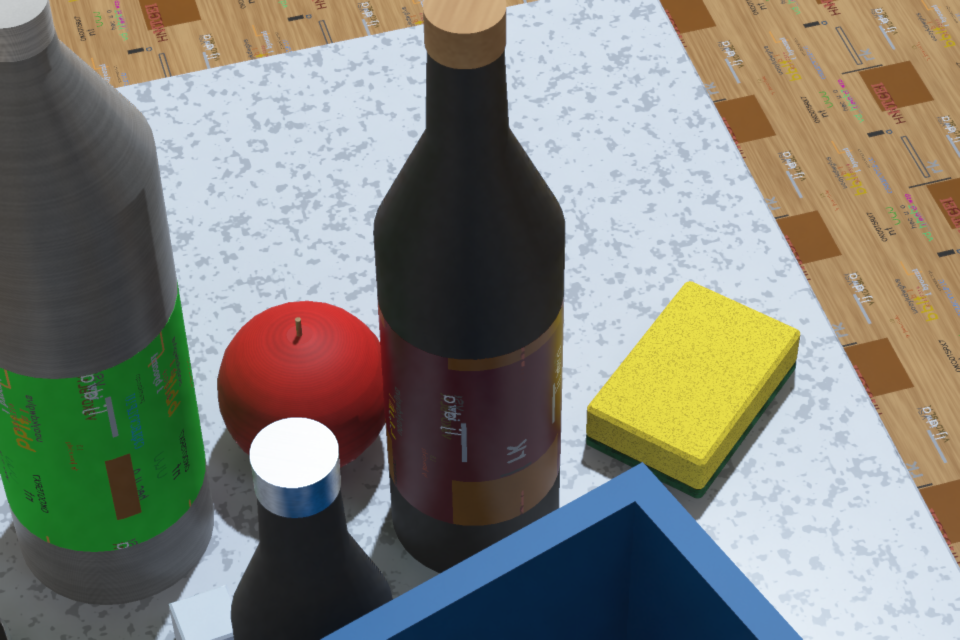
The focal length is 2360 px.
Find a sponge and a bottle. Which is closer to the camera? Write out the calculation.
Sponge: pixel (692, 388), depth ≈ 108.1 cm
Bottle: pixel (469, 307), depth ≈ 91.0 cm
Compare the depths: 91.0 < 108.1
Closer: bottle
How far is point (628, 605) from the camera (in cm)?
91.2
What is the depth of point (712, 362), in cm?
109.2
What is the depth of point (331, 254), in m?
1.177
